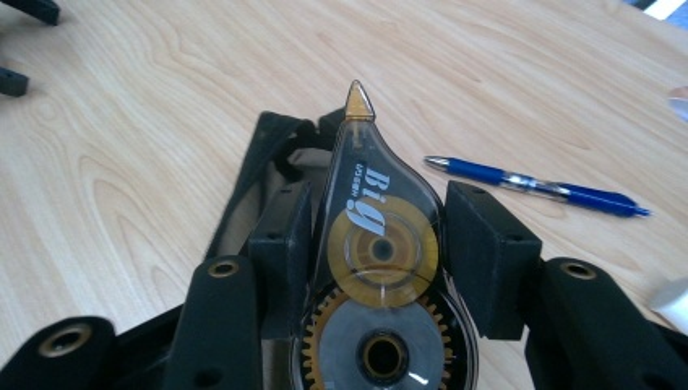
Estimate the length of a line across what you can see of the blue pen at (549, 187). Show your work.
Actual size: about 14.8 cm
Edge pixels: (427, 157), (649, 212)
Size in pixels = sqrt((649 - 427)^2 + (212 - 157)^2) = 229 px
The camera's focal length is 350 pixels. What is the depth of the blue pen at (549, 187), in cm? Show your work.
Distance from the camera = focal length * actual size / size in pixels = 350 * 14.8 / 229 = 22.6 cm
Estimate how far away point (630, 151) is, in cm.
26.1
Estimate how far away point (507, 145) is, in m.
0.265
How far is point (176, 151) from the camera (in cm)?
26.7
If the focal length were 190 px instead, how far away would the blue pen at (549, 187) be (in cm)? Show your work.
Distance from the camera = focal length * actual size / size in pixels = 190 * 14.8 / 229 = 12.3 cm
